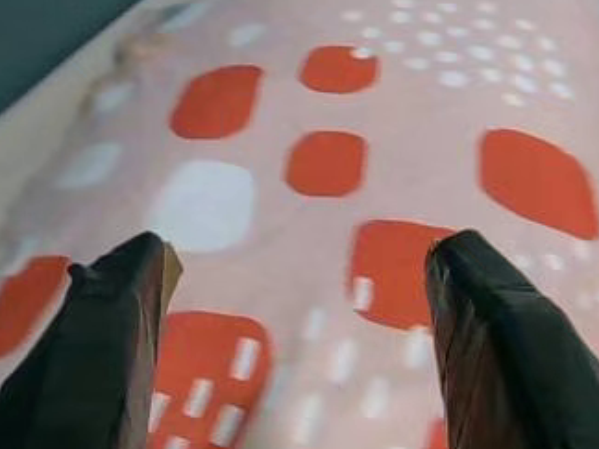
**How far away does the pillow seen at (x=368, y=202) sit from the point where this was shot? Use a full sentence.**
The photo places the pillow seen at (x=368, y=202) at a depth of 13.1 in.

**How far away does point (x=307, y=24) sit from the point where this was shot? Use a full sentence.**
The photo places point (x=307, y=24) at a depth of 16.8 in.

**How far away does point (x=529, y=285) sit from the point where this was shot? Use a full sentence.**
The photo places point (x=529, y=285) at a depth of 3.6 in.

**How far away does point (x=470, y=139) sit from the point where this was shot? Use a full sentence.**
The photo places point (x=470, y=139) at a depth of 14.4 in.

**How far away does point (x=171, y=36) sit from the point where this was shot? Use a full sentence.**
The photo places point (x=171, y=36) at a depth of 18.2 in.

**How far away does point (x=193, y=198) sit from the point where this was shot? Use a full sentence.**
The photo places point (x=193, y=198) at a depth of 13.2 in.

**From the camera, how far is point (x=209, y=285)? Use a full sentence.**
The depth at point (x=209, y=285) is 11.9 in.

